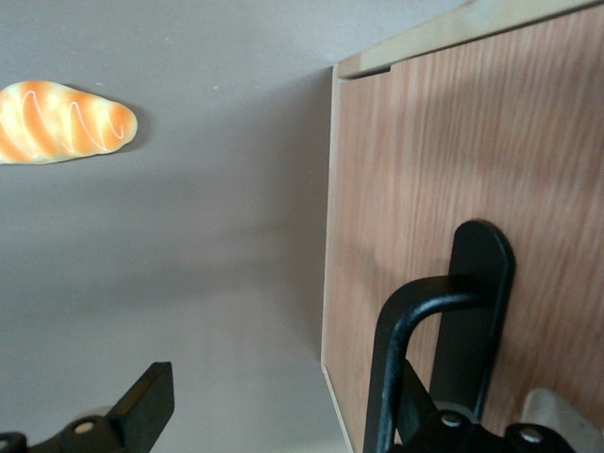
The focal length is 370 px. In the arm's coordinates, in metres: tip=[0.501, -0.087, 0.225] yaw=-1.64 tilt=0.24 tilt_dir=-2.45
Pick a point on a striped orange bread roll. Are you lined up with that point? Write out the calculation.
Striped orange bread roll: pixel (61, 123)
Where the gripper would land: (253, 211)
Error right in the picture: about -0.146 m
Error up in the picture: about 0.091 m
Picture right, in the arm's axes = (cos(yaw), sin(yaw)) = (cos(-1.64), sin(-1.64)) = (-0.069, -0.998)
Picture up, in the arm's axes = (-sin(yaw), cos(yaw)) = (0.998, -0.069)
Move = error right * picture right + error up * picture up = -0.146 * (-0.069, -0.998) + 0.091 * (0.998, -0.069) = (0.101, 0.139) m
Target = tip + move = (0.501, -0.087) + (0.101, 0.139) = (0.602, 0.052) m
Length of the move = sqrt(0.101^2 + 0.139^2) = 0.172 m
Lined up (within 0.02 m)? 0.172 >= 0.02, so no
